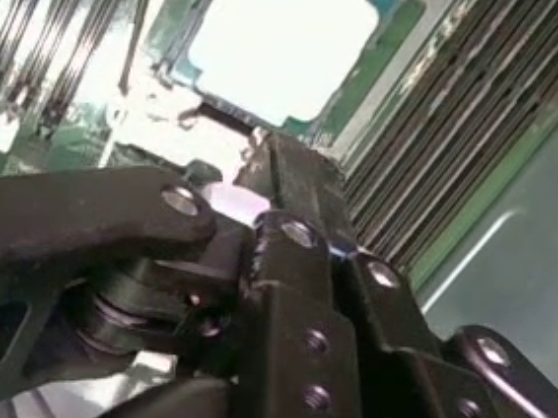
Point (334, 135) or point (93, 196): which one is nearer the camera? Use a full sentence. Between point (334, 135) and point (93, 196), the one more in the foreground is point (93, 196).
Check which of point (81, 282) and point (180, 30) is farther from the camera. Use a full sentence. Between point (81, 282) and point (180, 30), the object deeper in the scene is point (180, 30).
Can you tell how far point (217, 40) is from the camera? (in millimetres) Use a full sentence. The photo places point (217, 40) at a depth of 221 millimetres.
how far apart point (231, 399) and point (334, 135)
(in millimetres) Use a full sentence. distance from point (231, 399) to point (334, 135) is roughly 168 millimetres
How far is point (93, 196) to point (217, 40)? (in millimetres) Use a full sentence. The real-world distance between point (93, 196) and point (217, 40) is approximately 128 millimetres.
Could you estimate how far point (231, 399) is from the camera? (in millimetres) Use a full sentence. In this image, the depth of point (231, 399) is roughly 84 millimetres.
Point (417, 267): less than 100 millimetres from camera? No
